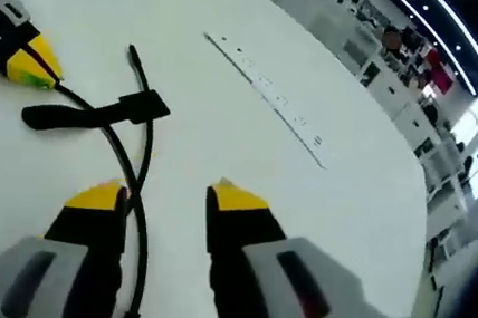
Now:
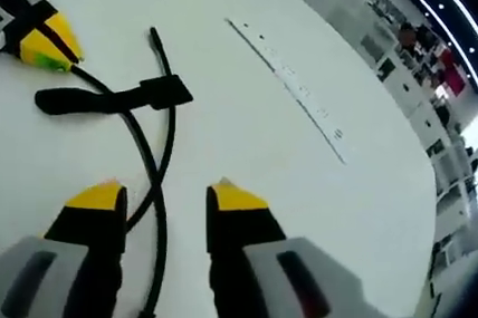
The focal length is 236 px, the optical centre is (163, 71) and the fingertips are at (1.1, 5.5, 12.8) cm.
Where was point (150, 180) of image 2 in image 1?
[131, 190]
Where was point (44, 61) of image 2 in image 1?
[29, 79]
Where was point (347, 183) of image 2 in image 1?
[328, 187]
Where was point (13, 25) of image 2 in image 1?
[0, 45]
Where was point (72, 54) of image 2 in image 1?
[53, 74]
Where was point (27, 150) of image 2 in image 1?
[15, 163]
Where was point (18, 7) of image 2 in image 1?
[3, 27]
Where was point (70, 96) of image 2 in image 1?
[54, 112]
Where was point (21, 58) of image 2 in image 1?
[8, 76]
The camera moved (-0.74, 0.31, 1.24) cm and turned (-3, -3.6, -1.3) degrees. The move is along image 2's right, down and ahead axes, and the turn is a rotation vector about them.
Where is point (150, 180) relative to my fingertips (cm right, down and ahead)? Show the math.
Same point in image 1: (131, 190)
Lens distortion: too large to triangulate
Depth by eye ~ 15.9 cm
Right of the camera ~ -0.9 cm
Down from the camera ~ 8.0 cm
From the fingertips = (right, down, depth) - fingertips = (-0.9, 8.0, 15.9) - (1.1, 5.5, 12.8) = (-2.0, 2.5, 3.1) cm
If I closed now, would that point be between the fingertips? no
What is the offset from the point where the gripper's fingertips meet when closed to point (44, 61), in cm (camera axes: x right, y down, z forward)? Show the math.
Same point in image 1: (29, 79)
Lens distortion: too large to triangulate
Depth by eye ~ 18.5 cm
Right of the camera ~ -10.3 cm
Down from the camera ~ -0.8 cm
From the fingertips = (right, down, depth) - fingertips = (-10.3, -0.8, 18.5) - (1.1, 5.5, 12.8) = (-11.4, -6.3, 5.7) cm
If I closed now, would that point be between the fingertips? no
